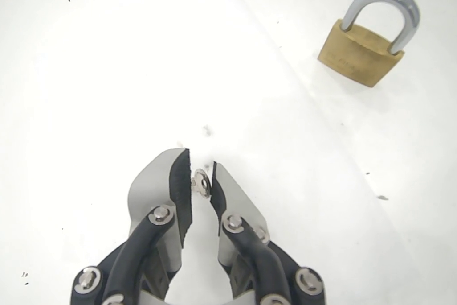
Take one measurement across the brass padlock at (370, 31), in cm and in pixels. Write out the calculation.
True size ≈ 3.6 cm
Opposite edges: (344, 17), (401, 48)
Size in the image = √((401 - 344)² + (48 - 17)²) = 65 px
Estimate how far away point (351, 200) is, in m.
0.139
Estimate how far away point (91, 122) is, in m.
0.187
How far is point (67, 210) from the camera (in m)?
0.177
